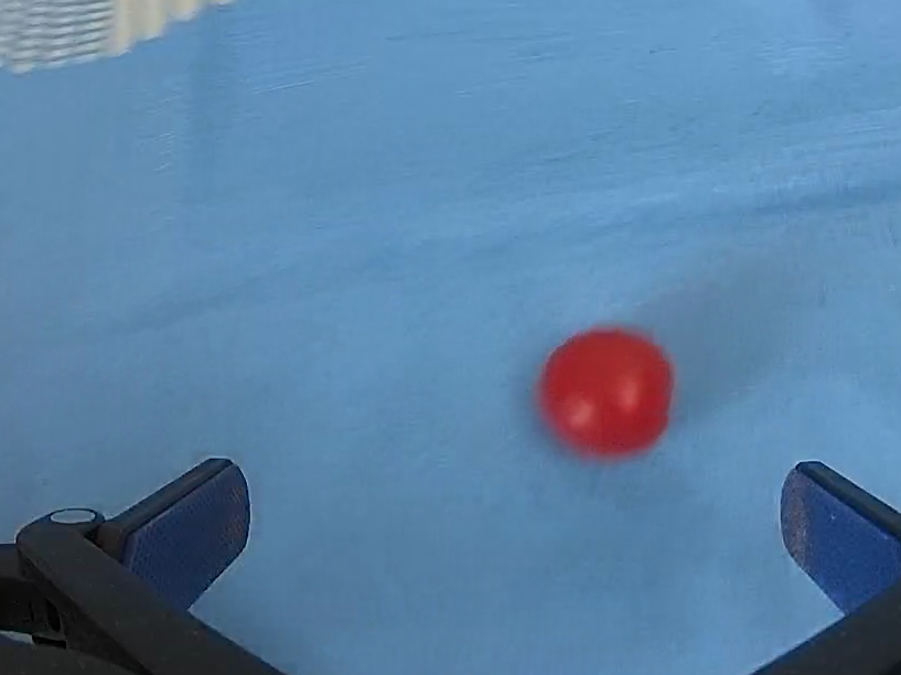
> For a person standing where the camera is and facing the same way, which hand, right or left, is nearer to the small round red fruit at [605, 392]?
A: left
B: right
B
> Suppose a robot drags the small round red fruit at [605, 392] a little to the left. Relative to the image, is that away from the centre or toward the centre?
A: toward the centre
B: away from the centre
A
